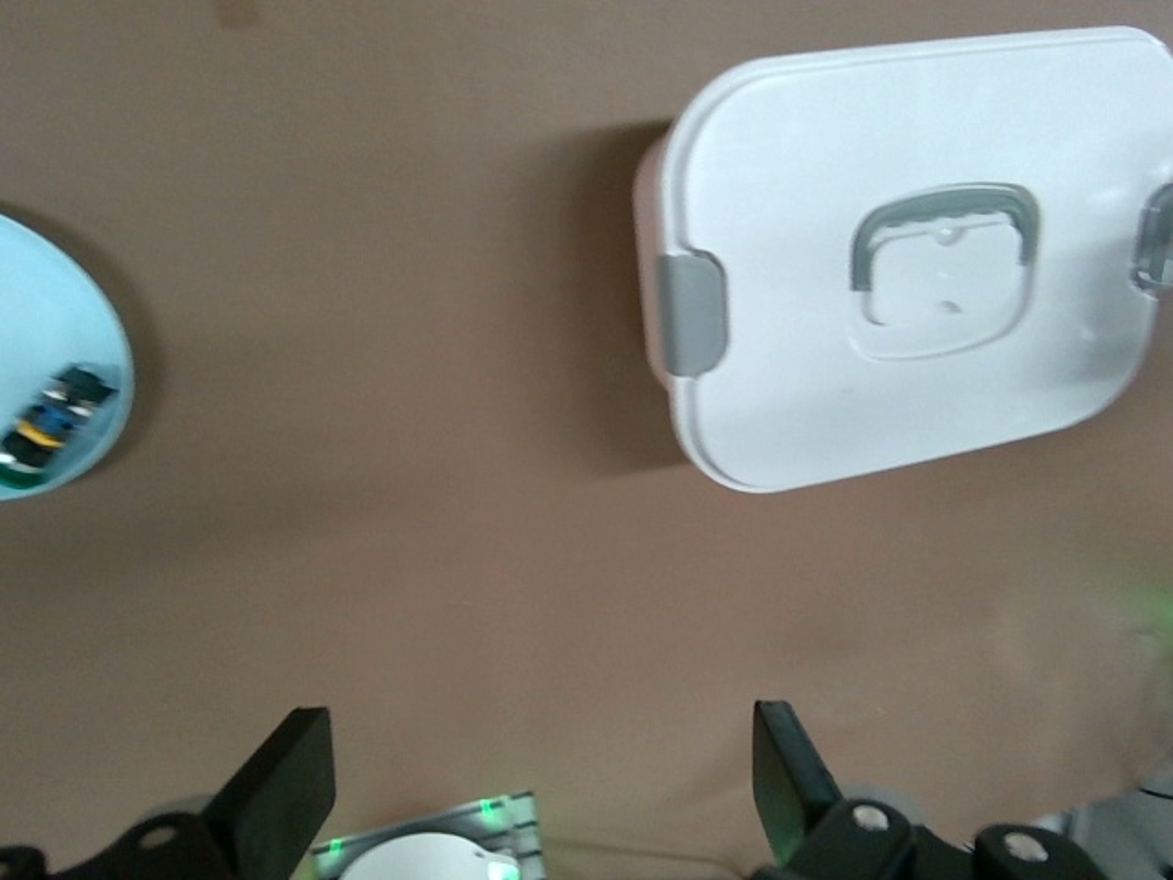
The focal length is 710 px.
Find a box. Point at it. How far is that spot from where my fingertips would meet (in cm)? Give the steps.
Where the fingertips would meet: pixel (548, 716), depth ≈ 16.4 cm
Box: pixel (1029, 369), depth ≈ 45.0 cm
Forward = object depth − fingertip depth = 45.0 − 16.4 = 28.6 cm
Right of the fingertips ≈ 28.9 cm
Down from the fingertips ≈ -11.2 cm
Total distance = √(forward² + right² + down²) = √(28.6² + 28.9² + (-11.2)²) = 42.2 cm
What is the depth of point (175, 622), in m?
0.526
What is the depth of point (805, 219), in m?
0.377
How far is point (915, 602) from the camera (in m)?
0.707
